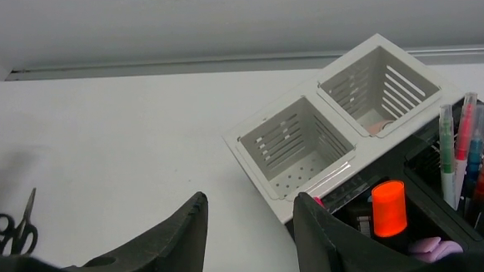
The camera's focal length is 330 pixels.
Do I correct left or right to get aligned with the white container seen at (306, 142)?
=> right
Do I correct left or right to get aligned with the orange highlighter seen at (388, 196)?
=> right
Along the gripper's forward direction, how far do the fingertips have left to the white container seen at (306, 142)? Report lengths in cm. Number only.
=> 17.0
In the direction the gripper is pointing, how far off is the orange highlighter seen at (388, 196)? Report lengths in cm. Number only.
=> 3.8
